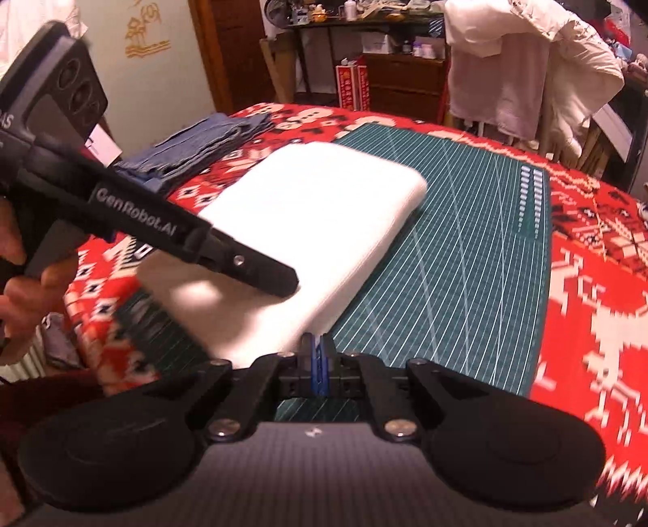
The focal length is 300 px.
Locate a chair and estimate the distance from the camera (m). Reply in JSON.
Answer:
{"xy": [526, 61], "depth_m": 0.481}

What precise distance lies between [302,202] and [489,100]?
0.793 meters

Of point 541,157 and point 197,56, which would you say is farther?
point 197,56

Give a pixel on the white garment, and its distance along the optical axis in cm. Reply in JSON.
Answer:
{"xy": [324, 211], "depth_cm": 21.6}

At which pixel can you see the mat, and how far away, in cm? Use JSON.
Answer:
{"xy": [465, 264], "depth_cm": 21.7}

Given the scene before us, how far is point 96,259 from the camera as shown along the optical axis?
0.291 metres

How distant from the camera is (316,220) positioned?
0.210 meters

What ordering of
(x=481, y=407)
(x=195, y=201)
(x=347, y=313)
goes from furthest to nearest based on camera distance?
(x=195, y=201)
(x=347, y=313)
(x=481, y=407)

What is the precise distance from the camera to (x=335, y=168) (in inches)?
9.90

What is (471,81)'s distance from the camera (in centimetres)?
65.9

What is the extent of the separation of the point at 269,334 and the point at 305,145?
20.3 centimetres

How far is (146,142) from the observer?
135.4 cm

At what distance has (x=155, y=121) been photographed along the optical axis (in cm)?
133.8

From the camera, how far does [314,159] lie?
0.865 feet

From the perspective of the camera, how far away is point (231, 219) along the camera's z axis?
222mm

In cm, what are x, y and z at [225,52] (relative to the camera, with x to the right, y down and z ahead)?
(-67.4, -165.8, 183.3)

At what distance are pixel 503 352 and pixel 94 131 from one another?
149.2 cm

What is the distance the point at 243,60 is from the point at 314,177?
2461 mm

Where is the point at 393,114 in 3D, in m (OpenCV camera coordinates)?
(0.496, -0.934, 1.634)

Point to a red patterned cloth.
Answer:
[587, 324]

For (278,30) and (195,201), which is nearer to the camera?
(195,201)
